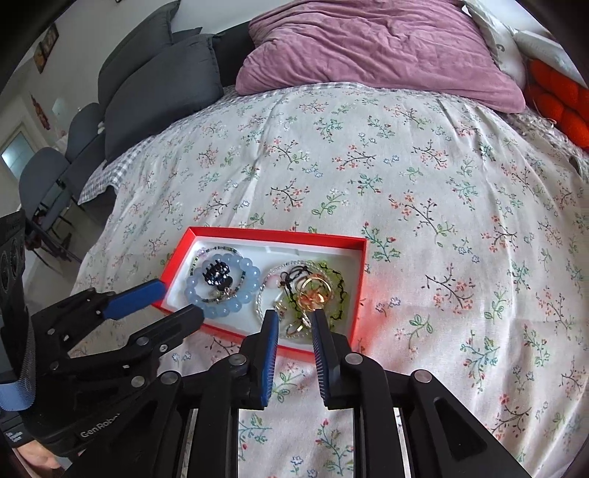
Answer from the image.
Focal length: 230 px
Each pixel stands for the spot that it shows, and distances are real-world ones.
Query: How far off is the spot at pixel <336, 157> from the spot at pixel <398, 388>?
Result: approx. 30 cm
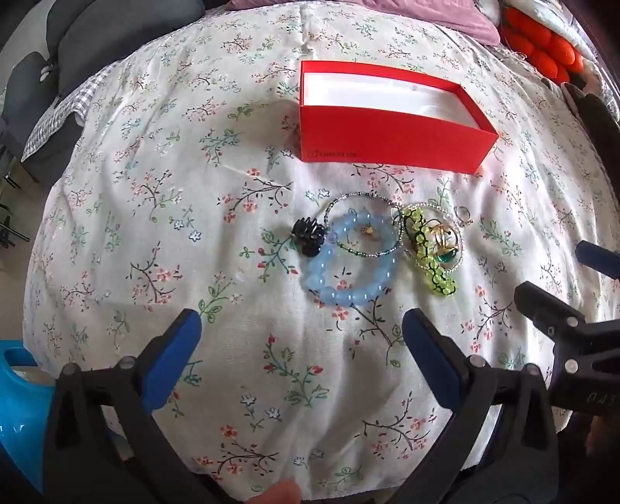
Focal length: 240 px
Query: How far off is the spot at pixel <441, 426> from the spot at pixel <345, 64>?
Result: approx. 32 cm
